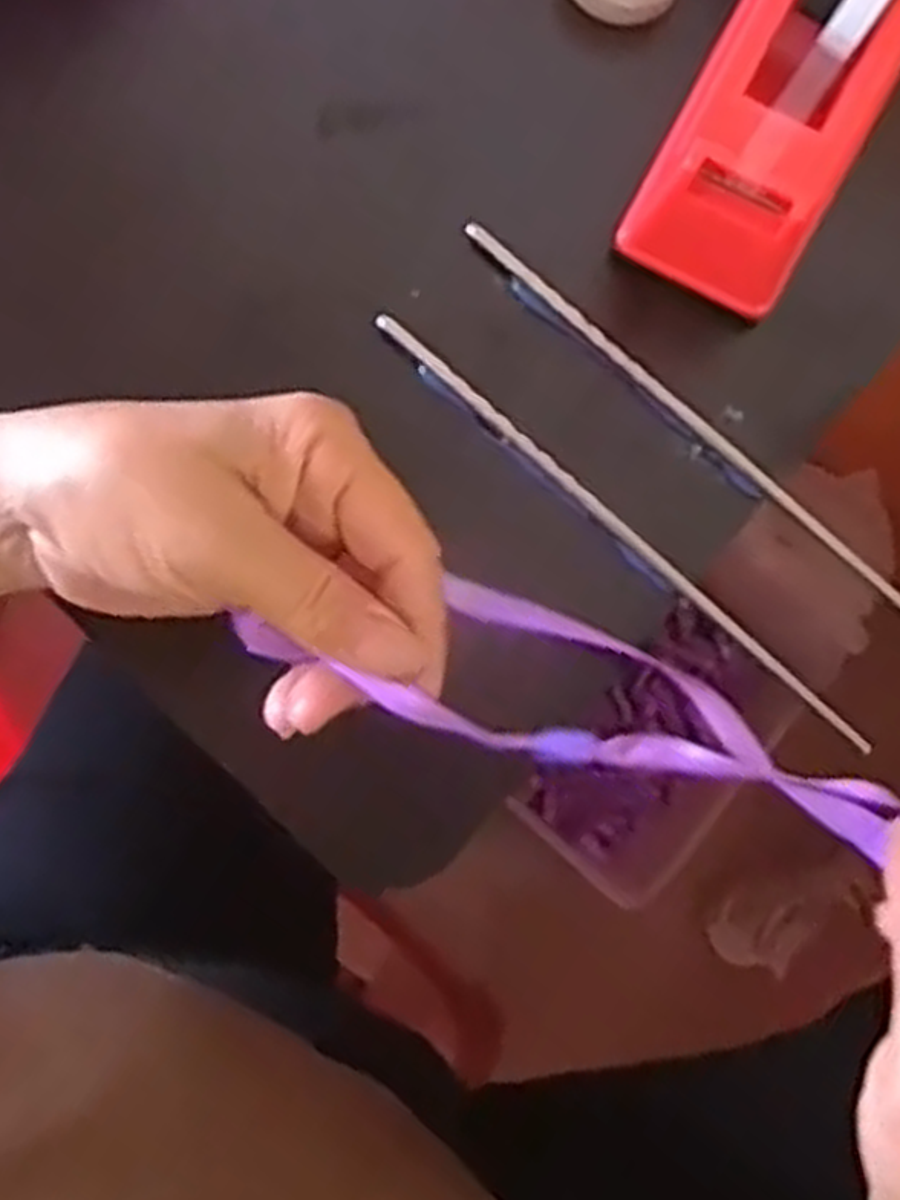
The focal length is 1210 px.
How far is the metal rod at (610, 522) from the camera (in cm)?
42.2
